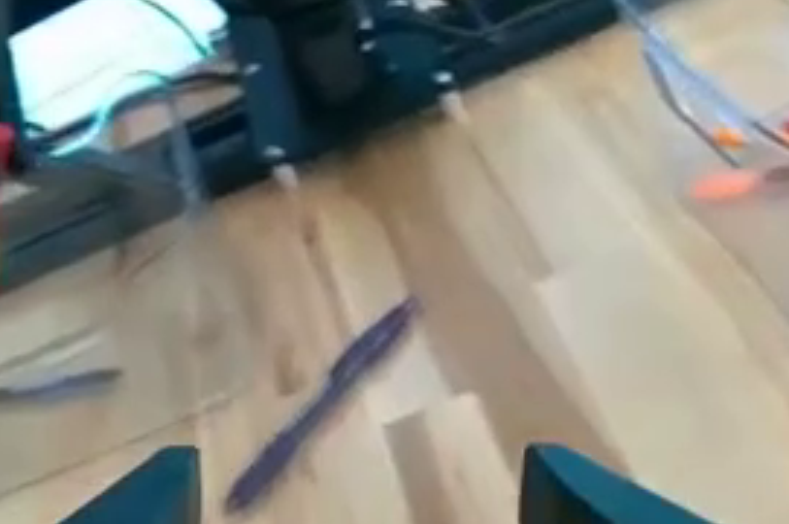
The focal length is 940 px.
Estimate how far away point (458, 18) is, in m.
0.590
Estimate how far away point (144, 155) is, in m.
0.592
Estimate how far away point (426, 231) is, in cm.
49.7
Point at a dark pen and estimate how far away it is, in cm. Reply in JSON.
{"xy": [377, 339], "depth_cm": 45.5}
